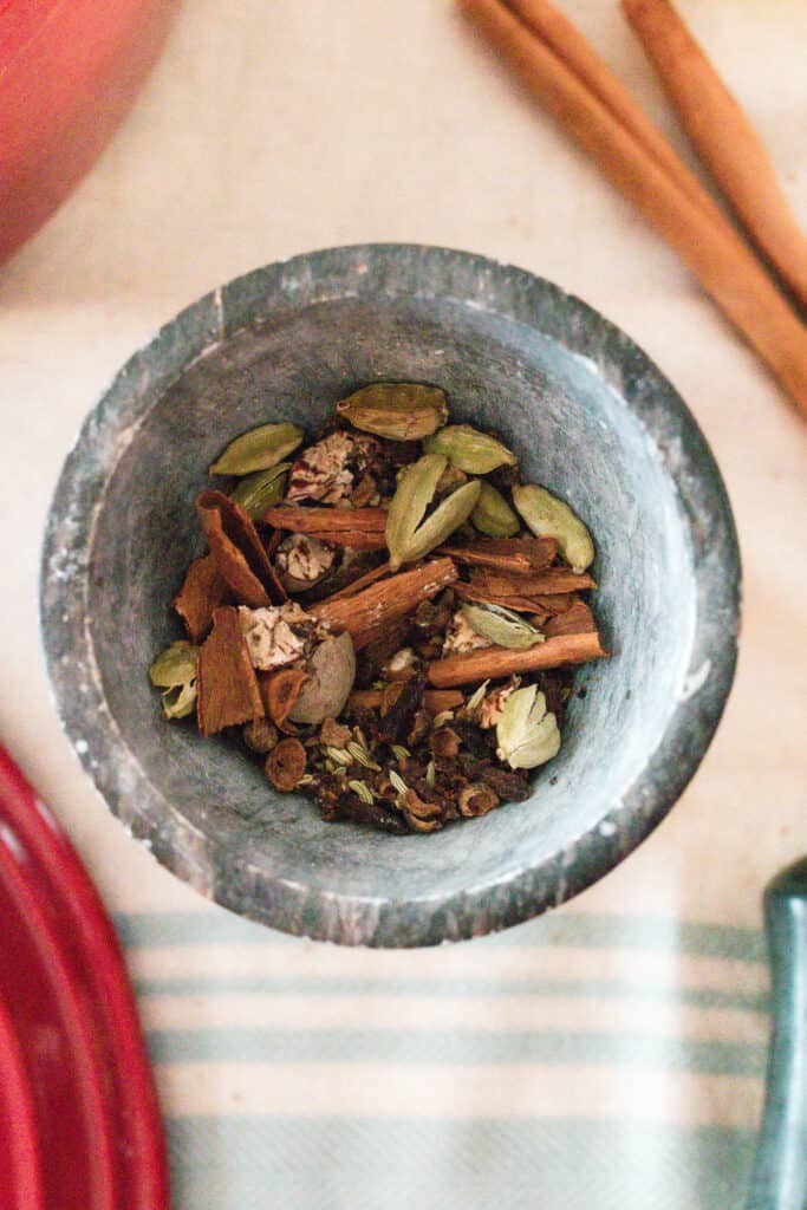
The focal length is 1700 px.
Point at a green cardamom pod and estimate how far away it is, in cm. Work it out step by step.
Position in the image: (396, 410)
Edge pixels: (337, 409), (448, 410)
Apparent size = √((448 - 337)² + (410 - 409)²) = 111 px
Physical size ≈ 1.8 cm
Distance = focal length × physical size / apparent size = 1700 × 1.8 / 111 = 27.6 cm
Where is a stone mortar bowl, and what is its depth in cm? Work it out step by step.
Position in the image: (559, 448)
Edge pixels: (56, 685), (718, 487)
Apparent size = √((718 - 56)² + (685 - 487)²) = 691 px
Physical size ≈ 10.4 cm
Distance = focal length × physical size / apparent size = 1700 × 10.4 / 691 = 25.6 cm
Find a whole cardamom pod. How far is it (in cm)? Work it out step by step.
Position in the image: (415, 507)
Edge pixels: (391, 568), (446, 459)
Apparent size = √((446 - 391)² + (568 - 459)²) = 122 px
Physical size ≈ 2.0 cm
Distance = focal length × physical size / apparent size = 1700 × 2.0 / 122 = 27.9 cm
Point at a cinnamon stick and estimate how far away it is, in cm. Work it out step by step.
Position in the image: (515, 659)
Edge pixels: (429, 675), (602, 645)
Apparent size = √((602 - 429)² + (675 - 645)²) = 176 px
Physical size ≈ 2.9 cm
Distance = focal length × physical size / apparent size = 1700 × 2.9 / 176 = 28.0 cm
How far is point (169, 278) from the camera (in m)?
0.315
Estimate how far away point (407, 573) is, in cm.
27.7
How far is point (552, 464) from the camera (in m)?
0.279
